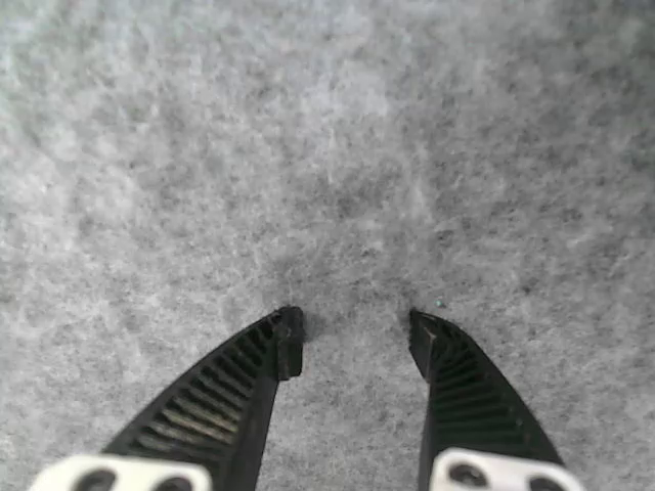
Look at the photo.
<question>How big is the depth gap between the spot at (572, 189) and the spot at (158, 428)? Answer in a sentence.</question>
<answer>I'd say 0.9 in.</answer>
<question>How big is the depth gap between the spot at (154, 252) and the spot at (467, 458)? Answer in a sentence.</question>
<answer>I'd say 1.4 in.</answer>
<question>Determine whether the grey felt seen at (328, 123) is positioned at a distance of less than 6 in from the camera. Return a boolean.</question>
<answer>True</answer>
